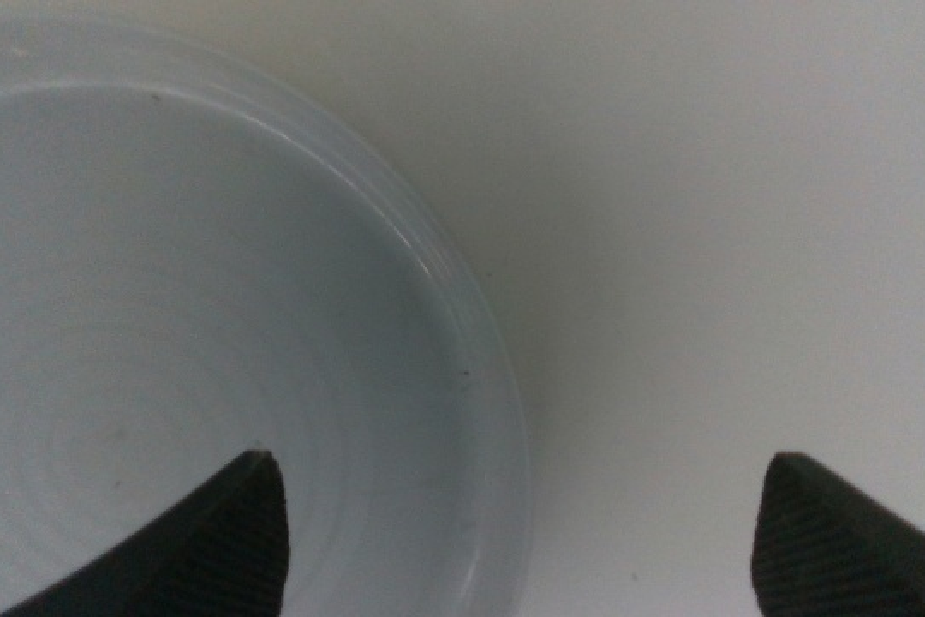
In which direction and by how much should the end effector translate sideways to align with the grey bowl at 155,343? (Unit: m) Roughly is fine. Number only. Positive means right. -0.08
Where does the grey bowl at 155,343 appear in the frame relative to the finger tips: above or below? above
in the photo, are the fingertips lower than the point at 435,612 no
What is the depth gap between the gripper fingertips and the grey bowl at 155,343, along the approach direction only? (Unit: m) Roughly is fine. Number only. 0.06
